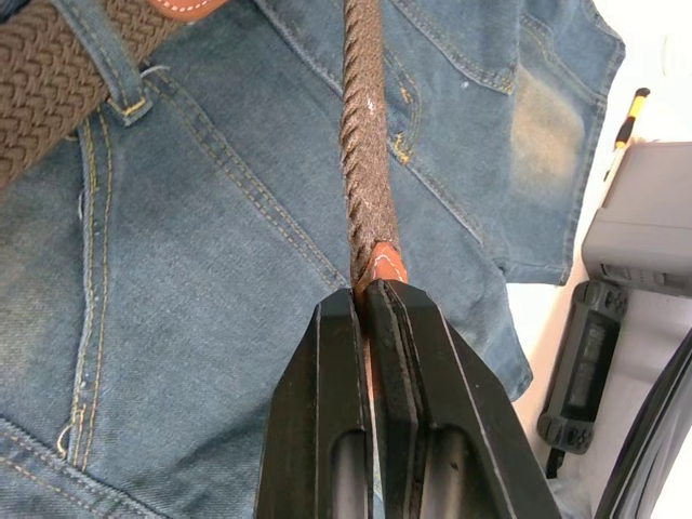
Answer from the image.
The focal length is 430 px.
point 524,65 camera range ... 35.7 cm
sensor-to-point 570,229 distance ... 47.9 cm
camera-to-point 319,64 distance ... 22.5 cm
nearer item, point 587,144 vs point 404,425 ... point 404,425
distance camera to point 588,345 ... 52.0 cm
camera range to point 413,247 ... 30.0 cm
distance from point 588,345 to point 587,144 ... 24.0 cm
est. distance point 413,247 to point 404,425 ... 24.4 cm
